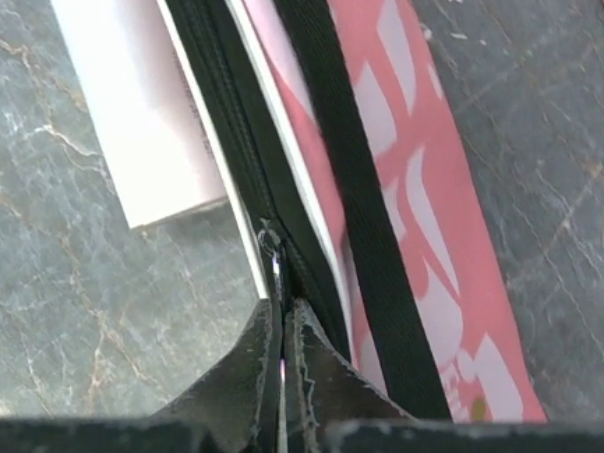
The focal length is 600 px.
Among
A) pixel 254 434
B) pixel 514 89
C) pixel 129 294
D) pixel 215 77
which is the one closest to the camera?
pixel 254 434

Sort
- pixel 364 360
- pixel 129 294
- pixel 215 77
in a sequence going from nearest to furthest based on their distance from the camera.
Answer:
pixel 215 77 < pixel 364 360 < pixel 129 294

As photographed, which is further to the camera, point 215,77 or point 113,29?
point 113,29

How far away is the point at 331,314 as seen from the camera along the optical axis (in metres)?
0.146

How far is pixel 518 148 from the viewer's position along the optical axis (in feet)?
1.079

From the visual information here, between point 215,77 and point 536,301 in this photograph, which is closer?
point 215,77

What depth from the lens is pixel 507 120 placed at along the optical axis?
328 mm

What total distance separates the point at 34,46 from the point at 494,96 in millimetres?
265

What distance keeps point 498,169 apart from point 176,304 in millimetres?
199

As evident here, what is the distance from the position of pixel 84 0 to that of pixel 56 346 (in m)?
0.204

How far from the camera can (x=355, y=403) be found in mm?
83

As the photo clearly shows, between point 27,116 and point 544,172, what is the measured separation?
29.8 centimetres

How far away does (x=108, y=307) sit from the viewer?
1.184 feet

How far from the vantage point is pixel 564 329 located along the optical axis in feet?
1.094

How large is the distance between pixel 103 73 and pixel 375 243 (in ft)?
0.612

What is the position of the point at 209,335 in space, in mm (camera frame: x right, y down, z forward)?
(-55, 65, 356)

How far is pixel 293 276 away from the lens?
145 mm

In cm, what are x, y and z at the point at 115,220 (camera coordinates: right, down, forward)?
(-11.1, -0.3, 35.6)

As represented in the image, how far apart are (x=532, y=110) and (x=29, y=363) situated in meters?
0.331

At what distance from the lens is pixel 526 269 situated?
1.093ft

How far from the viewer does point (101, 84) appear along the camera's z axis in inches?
11.45

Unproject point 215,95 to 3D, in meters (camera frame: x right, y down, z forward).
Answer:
(-0.020, -0.030, 0.140)

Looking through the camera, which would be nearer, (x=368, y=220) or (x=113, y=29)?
(x=368, y=220)
